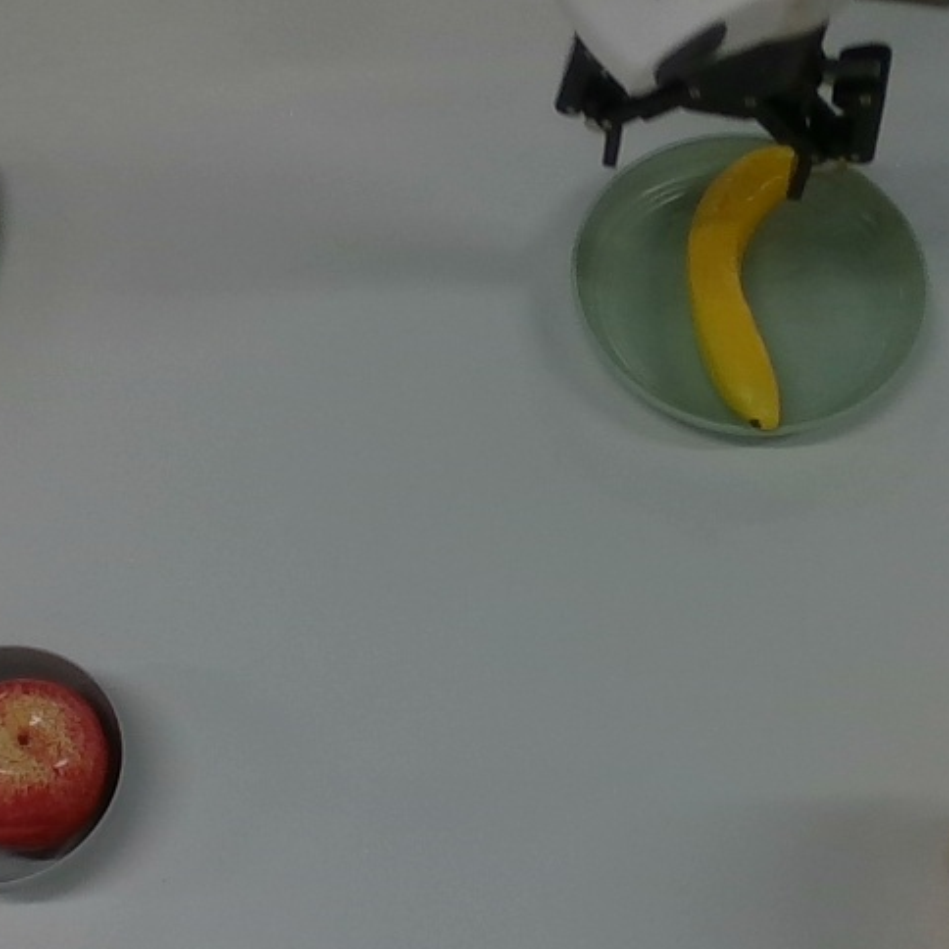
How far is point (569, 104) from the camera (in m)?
0.82
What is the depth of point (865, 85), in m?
0.77
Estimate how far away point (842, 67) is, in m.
0.78
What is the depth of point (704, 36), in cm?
68.1
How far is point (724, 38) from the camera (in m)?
0.69
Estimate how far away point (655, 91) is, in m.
0.80
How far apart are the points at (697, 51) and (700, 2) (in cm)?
2.4
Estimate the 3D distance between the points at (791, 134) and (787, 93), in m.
0.02
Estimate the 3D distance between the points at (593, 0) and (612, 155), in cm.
19.0
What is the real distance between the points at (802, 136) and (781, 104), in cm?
2.2
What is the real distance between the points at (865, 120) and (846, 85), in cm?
1.9
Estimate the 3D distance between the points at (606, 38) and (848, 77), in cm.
15.3
